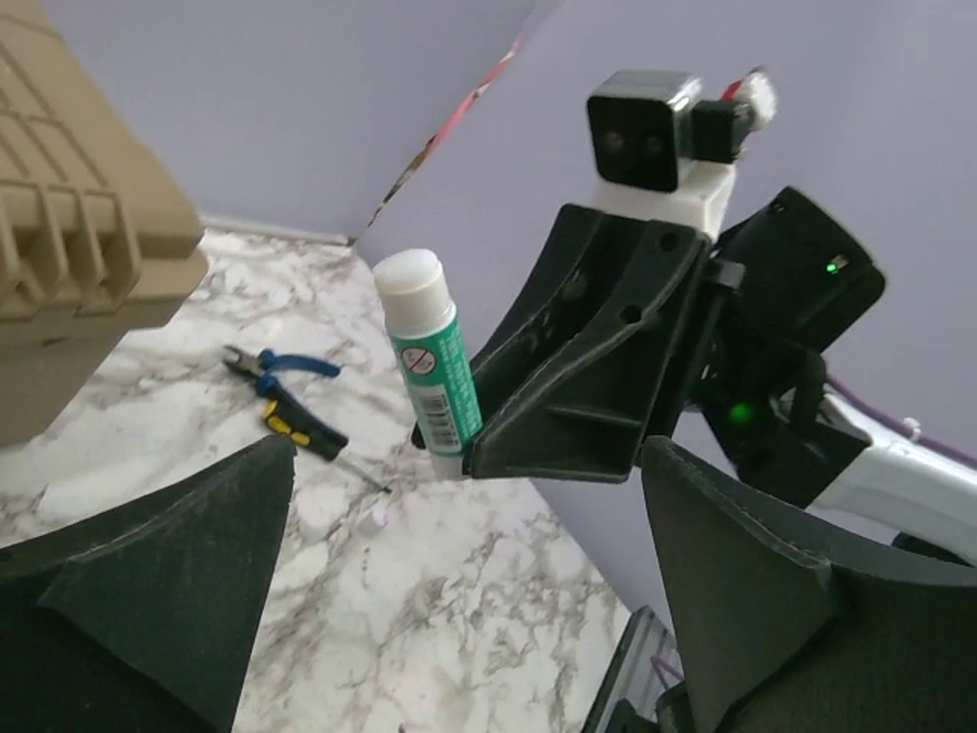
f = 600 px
I'd like to know the width of the glue stick.
roughly 0.018 metres
How far does the camera sit from the glue stick?
roughly 0.146 metres
